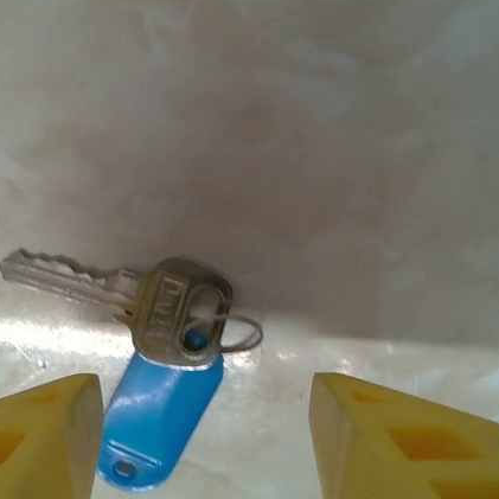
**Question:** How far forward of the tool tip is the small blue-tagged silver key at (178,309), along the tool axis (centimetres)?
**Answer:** 1.7

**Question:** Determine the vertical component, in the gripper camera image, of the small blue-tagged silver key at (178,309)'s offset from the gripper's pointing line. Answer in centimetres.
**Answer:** up 0.9

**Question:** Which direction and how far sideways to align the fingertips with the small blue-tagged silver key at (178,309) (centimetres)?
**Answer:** left 0.6

